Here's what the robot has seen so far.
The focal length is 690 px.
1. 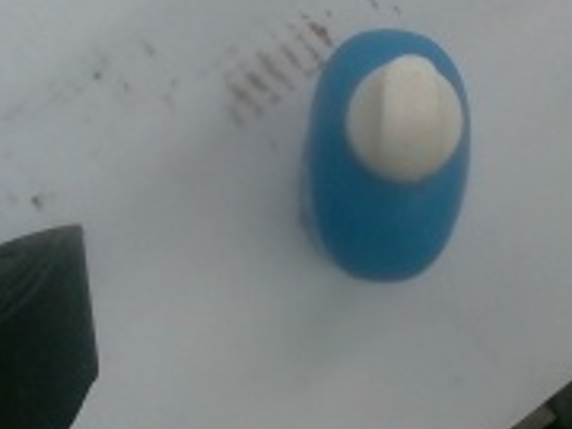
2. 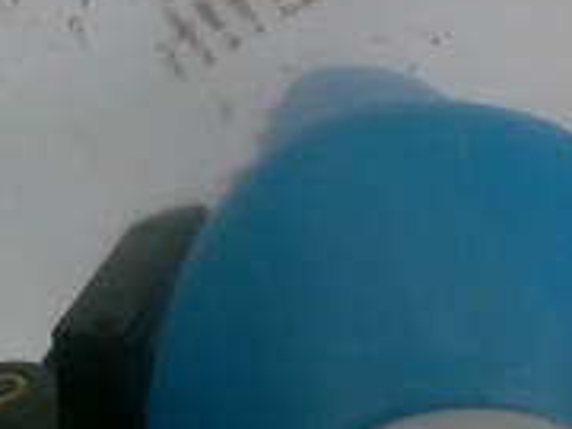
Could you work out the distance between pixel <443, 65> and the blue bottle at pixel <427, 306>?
212 millimetres

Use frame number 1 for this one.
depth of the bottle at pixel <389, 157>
191 millimetres

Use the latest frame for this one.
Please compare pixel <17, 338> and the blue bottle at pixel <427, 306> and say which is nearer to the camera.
the blue bottle at pixel <427, 306>

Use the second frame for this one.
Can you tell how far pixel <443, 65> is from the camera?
264 millimetres

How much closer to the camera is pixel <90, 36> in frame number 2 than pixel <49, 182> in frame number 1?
123 millimetres

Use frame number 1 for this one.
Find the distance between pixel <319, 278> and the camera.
381 millimetres

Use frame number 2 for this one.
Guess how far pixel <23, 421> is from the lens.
67 millimetres

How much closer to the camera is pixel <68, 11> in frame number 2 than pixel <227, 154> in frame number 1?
125 millimetres

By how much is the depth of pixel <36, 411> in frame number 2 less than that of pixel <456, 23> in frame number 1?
315 millimetres

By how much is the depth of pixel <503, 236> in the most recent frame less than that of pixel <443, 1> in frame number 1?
310 millimetres

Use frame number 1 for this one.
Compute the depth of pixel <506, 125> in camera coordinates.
382 millimetres

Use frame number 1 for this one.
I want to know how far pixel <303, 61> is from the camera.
383 millimetres

